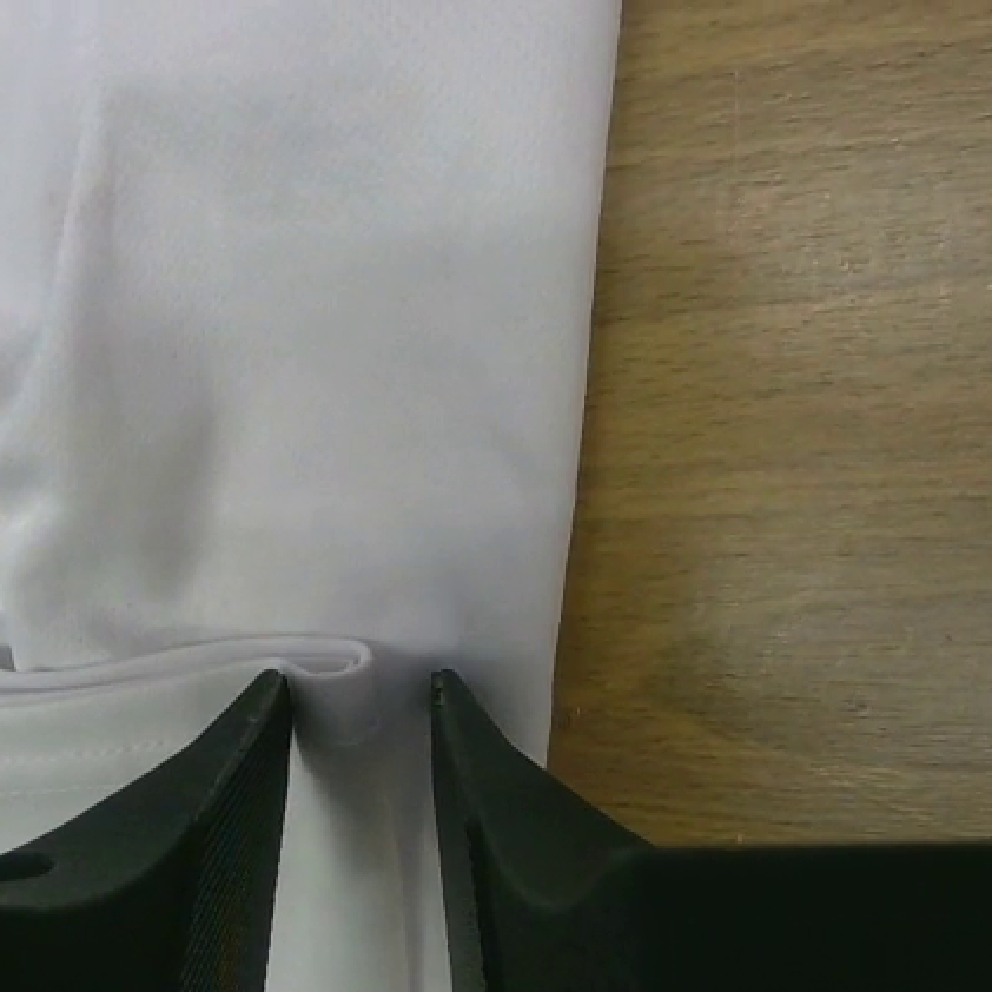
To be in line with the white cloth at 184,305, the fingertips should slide 2.5 cm left.
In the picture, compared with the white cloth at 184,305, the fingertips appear lower.
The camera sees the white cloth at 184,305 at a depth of 14.0 cm.
